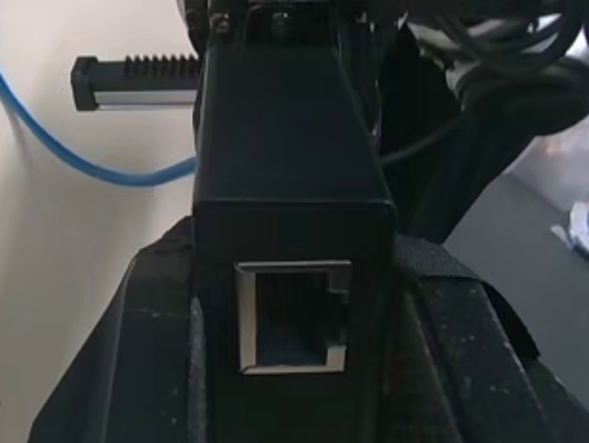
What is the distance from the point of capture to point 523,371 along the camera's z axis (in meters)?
0.069

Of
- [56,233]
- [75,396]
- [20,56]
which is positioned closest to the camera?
[75,396]

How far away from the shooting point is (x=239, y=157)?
3.37 inches

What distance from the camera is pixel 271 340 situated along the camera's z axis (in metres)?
0.082

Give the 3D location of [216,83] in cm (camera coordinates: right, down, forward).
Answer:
(-1.2, -2.0, 10.9)

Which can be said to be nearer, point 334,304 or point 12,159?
point 334,304

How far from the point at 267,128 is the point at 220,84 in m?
0.018

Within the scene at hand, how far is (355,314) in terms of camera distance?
81 millimetres

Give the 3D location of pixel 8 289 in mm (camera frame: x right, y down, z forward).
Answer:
(-104, 25, 266)

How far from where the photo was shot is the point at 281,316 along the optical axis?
0.081 meters

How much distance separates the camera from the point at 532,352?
7.6 cm

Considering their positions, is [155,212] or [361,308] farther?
[155,212]

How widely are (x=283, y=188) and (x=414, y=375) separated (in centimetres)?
2.3

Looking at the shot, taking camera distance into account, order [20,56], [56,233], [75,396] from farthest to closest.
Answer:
[20,56]
[56,233]
[75,396]

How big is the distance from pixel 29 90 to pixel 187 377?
0.330 m

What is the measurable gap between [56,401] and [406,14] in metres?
0.133

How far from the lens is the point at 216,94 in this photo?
105mm

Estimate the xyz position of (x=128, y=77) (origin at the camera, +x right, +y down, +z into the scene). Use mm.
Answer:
(-52, -45, 229)

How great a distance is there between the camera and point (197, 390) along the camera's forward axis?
0.213 feet

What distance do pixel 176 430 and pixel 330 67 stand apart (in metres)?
0.072

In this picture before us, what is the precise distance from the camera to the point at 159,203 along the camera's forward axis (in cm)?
34.3

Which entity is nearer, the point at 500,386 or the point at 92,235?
the point at 500,386
